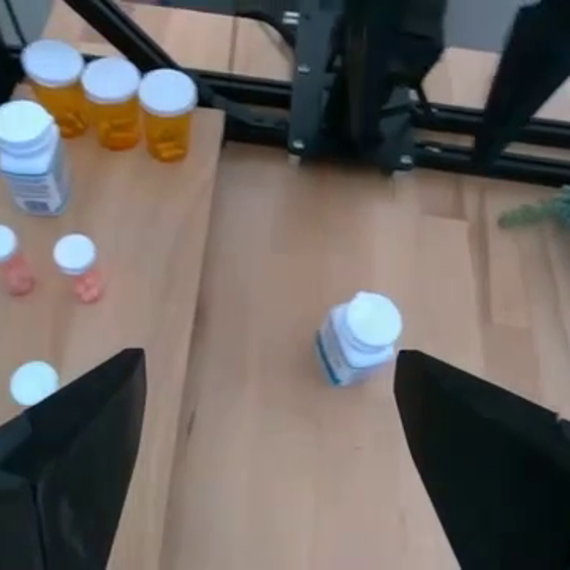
(1) To stop the white bottle near (360,331) from being pushed sideways into the white cap near (111,78), which side of the white bottle near (360,331) should a stopper go on, right or left, as the camera sees it?
Solution: left
(2) Suppose this picture is shown in a mirrored, selfie-style preview. Does the white cap near (111,78) appear on the left or right side of the white bottle near (360,331)?
Solution: right
